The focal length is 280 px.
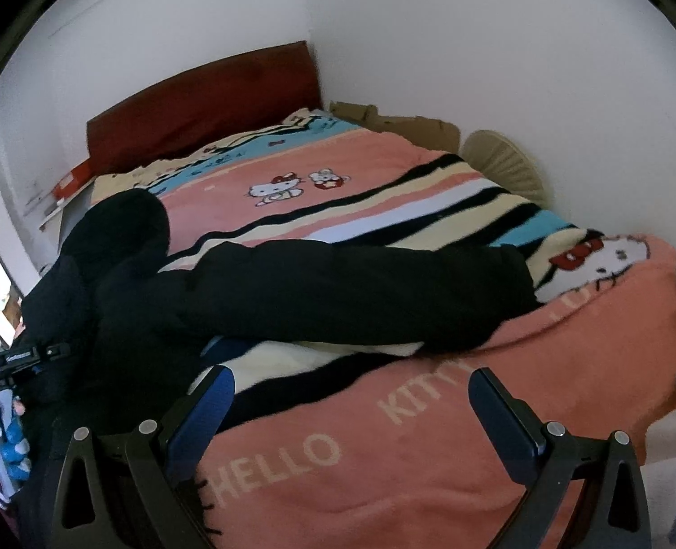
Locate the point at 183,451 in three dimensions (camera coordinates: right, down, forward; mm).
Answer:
(-48, 52, 61)

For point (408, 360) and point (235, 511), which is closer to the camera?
point (235, 511)

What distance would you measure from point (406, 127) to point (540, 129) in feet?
1.571

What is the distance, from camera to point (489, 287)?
229mm

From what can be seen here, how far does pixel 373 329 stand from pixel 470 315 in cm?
8.6

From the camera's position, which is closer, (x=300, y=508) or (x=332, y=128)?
(x=300, y=508)

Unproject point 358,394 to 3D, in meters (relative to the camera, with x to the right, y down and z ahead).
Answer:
(0.017, 0.099, 0.214)

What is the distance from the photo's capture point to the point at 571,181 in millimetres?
358

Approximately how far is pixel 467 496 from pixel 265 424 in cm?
16.1

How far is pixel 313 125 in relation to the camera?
115.7 centimetres

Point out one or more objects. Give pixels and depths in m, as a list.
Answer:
- beige round fan (507, 167): 0.480 m
- large black jacket (346, 288): 0.260 m
- pink blanket (436, 454): 0.155 m
- dark red headboard (202, 99): 1.193 m

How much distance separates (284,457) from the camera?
164mm

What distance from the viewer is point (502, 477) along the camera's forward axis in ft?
0.401

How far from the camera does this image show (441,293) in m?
0.241

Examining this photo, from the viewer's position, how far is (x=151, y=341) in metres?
0.282

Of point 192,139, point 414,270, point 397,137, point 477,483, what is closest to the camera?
point 477,483

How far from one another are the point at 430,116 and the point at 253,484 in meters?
0.883

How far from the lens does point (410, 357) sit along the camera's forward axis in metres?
0.239
